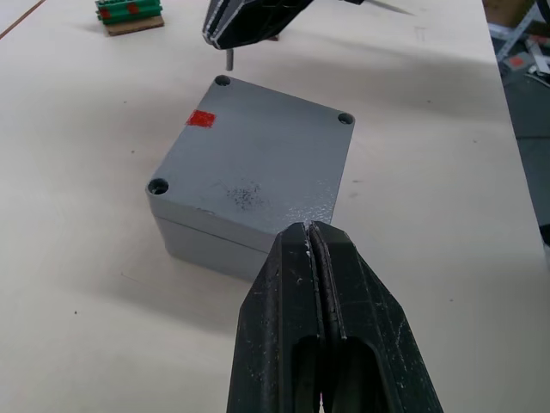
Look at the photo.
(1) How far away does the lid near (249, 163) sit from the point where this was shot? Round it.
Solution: About 14 cm.
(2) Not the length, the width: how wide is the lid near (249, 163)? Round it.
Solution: About 7 cm.
